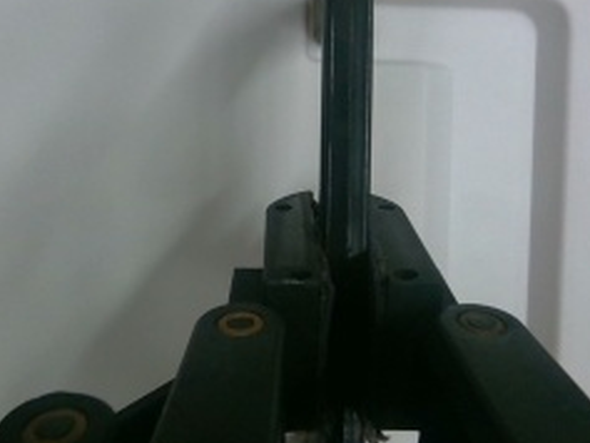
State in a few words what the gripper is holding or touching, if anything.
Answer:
a dark, glossy vertical bar
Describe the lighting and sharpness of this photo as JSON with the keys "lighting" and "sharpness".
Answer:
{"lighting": "dim", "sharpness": "slightly soft"}
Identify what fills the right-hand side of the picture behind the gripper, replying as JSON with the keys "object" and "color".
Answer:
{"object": "smooth panel with rounded, recessed edges", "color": "white or pale grey"}
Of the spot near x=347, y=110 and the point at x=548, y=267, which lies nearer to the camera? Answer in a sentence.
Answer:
Out of the spot near x=347, y=110 and the point at x=548, y=267, closest to the camera is the spot near x=347, y=110.
